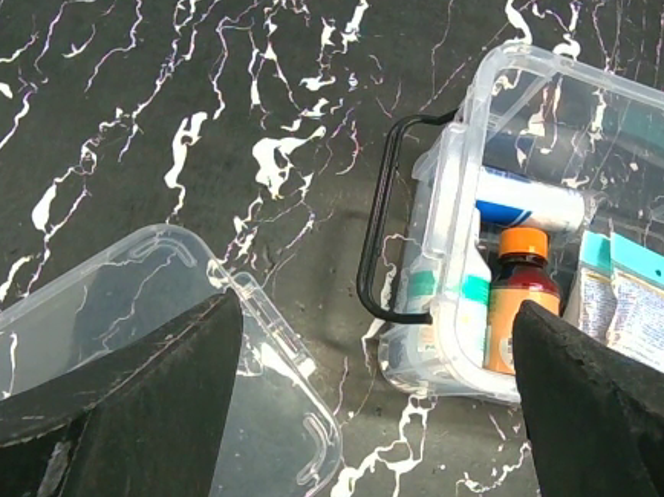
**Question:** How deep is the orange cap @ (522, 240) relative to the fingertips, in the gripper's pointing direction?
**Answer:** Looks like 5.8 inches.

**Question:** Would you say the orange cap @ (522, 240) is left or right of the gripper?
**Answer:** Right, judging by the image.

